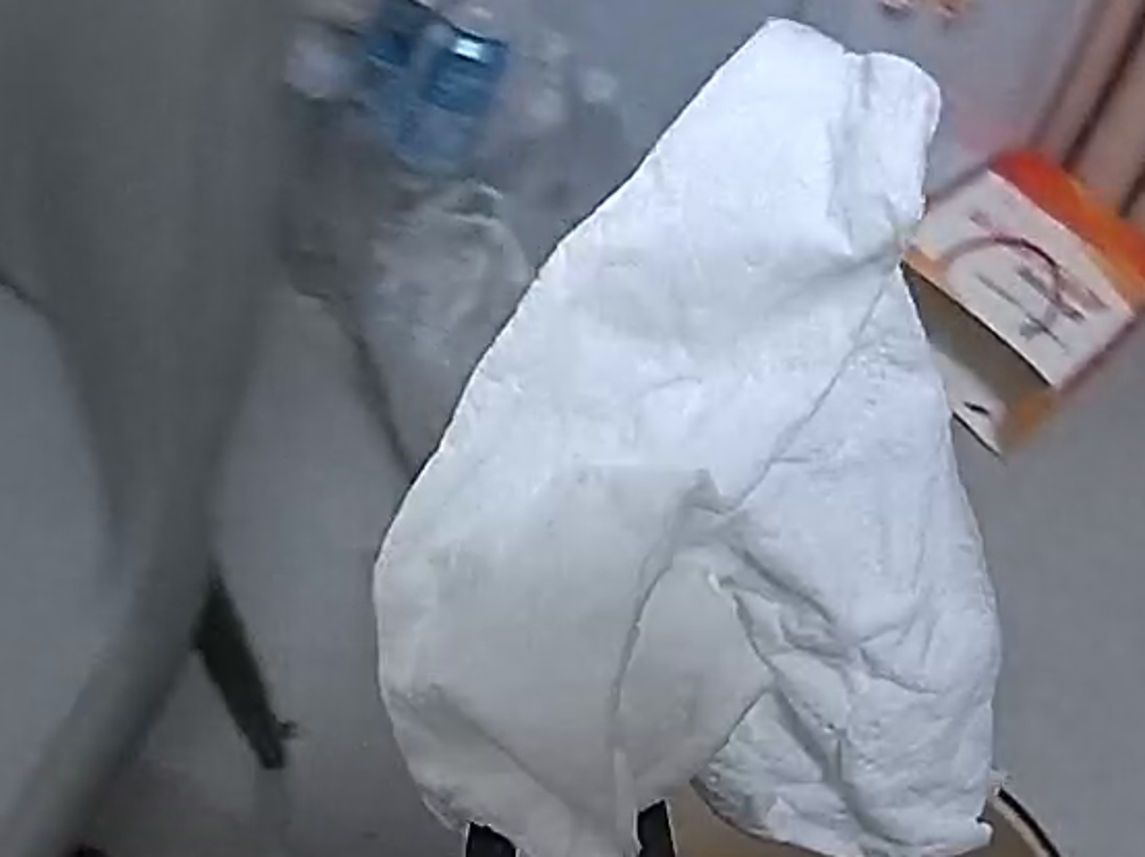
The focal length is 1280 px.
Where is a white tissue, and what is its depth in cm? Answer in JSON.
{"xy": [688, 543], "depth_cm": 11.1}
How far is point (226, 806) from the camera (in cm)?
85.7
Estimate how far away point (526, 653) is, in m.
0.11
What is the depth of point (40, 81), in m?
0.41
